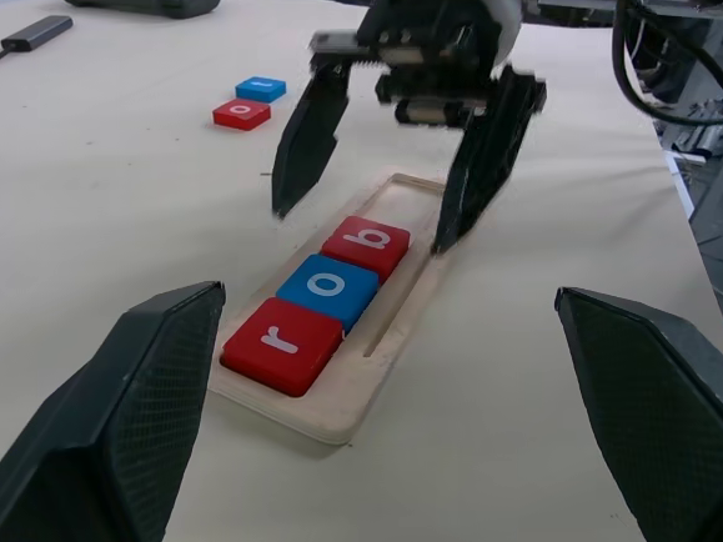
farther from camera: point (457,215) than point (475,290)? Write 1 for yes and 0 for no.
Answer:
0
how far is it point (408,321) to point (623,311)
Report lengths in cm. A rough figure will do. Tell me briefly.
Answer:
approx 12 centimeters
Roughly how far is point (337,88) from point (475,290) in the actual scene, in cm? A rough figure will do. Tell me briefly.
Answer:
11 centimeters
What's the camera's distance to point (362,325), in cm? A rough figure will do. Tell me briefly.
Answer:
The camera is 19 centimeters from point (362,325).
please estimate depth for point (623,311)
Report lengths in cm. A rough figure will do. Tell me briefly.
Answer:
It's 8 centimeters away.
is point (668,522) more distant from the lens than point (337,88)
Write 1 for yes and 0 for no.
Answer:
0
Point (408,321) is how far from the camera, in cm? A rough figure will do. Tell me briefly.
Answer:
It's roughly 20 centimeters from the lens.
